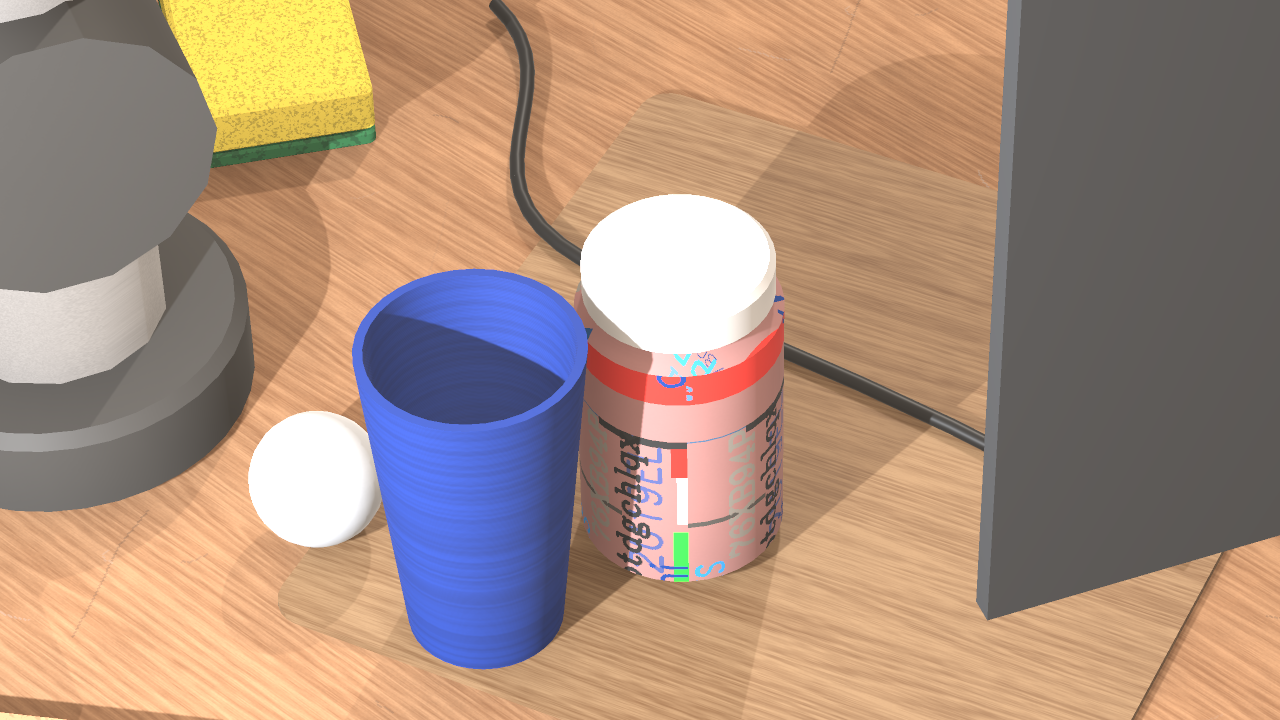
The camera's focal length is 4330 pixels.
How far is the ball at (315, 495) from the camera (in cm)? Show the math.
True span: about 4.2 cm
Edge pixels: (298, 414), (327, 546)
Apparent span = sqrt((327 - 298)^2 + (546 - 414)^2) = 135 px
Distance from the camera = focal length * true span / apparent span = 4330 * 4.2 / 135 = 134.7 cm
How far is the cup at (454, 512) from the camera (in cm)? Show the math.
True span: about 12.5 cm
Edge pixels: (441, 659), (477, 269)
Apparent span = sqrt((477 - 441)^2 + (659 - 269)^2) = 392 px
Distance from the camera = focal length * true span / apparent span = 4330 * 12.5 / 392 = 138.1 cm
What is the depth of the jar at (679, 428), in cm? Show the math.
True span: about 12.3 cm
Edge pixels: (679, 194), (679, 580)
Apparent span = 580 - 194 = 386 px
Distance from the camera = focal length * true span / apparent span = 4330 * 12.3 / 386 = 138.0 cm
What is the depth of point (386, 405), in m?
1.251
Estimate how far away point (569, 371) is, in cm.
128.6
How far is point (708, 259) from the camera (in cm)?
129.2
